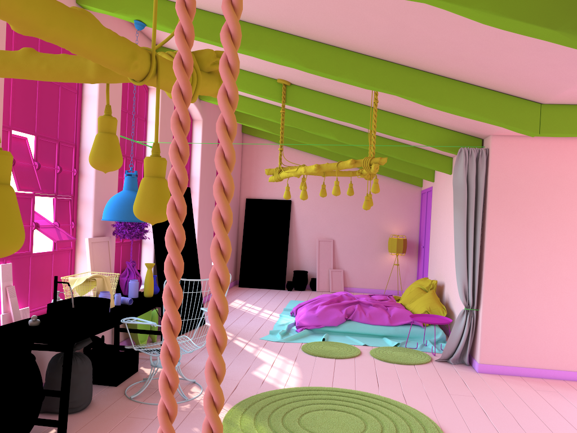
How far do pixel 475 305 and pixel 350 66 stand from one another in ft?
11.2

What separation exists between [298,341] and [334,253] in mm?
5300

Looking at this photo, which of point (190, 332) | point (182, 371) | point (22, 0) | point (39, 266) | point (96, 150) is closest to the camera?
point (22, 0)

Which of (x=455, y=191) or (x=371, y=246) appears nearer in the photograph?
(x=455, y=191)

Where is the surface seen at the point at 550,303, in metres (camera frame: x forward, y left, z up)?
(6.06, -3.18, -0.98)

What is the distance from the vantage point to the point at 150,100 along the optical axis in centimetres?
732

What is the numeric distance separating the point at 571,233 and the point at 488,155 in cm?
134

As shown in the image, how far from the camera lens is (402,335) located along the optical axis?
7676 mm

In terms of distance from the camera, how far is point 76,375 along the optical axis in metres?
4.38

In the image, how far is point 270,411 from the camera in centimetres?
452

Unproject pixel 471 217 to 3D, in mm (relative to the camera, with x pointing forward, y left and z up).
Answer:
(6229, -2279, 54)

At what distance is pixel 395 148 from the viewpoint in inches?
337

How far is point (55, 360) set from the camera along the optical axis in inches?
173

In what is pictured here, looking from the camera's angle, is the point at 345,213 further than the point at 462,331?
Yes

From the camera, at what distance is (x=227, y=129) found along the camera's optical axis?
329 mm

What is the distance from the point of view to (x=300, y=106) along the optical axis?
6757 millimetres

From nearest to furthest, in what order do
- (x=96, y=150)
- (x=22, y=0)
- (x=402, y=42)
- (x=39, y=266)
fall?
(x=22, y=0), (x=96, y=150), (x=402, y=42), (x=39, y=266)

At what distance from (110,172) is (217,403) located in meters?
5.96

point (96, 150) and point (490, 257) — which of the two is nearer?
point (96, 150)

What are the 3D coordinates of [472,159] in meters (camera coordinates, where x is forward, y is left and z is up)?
(6.22, -2.29, 0.78)

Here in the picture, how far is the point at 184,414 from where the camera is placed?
448 centimetres

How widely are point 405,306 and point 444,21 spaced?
5.84m

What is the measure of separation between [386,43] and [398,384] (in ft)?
11.9
